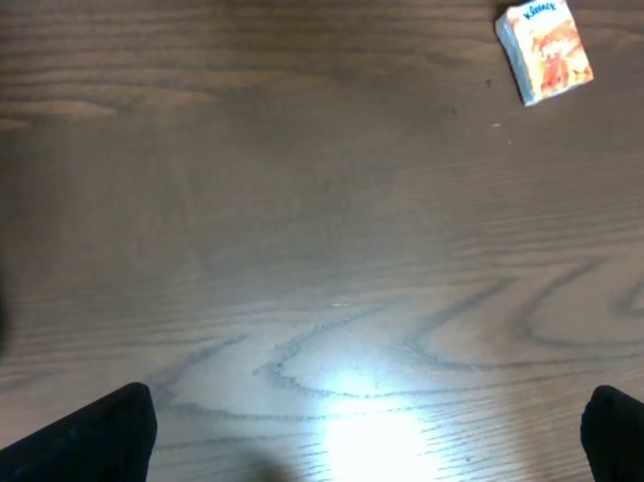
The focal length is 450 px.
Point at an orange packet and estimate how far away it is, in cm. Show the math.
Position in the image: (537, 32)
Edges: (509, 60), (577, 33)
Size in the image = sqrt((577 - 509)**2 + (60 - 33)**2) = 73 px
Actual size ~ 5.3 cm
Depth = focal length * actual size / size in the image = 450 * 5.3 / 73 = 32.7 cm
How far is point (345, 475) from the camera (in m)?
0.364
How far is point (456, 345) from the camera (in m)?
0.372
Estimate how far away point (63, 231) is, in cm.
33.0
